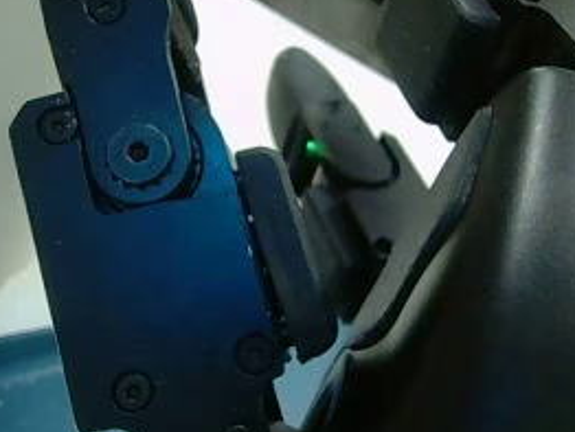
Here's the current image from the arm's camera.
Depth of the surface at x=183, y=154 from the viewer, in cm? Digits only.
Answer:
7.0
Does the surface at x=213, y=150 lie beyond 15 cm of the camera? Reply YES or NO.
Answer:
NO.
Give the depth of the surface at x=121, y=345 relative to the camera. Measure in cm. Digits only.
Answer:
7.0
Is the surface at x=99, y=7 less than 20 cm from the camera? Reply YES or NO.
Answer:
YES.
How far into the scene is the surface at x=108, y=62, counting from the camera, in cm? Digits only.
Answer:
7.1
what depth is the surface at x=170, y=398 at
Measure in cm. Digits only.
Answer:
6.9
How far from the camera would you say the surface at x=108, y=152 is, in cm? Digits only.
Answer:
7.0
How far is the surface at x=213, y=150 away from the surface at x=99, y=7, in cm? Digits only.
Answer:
2.0
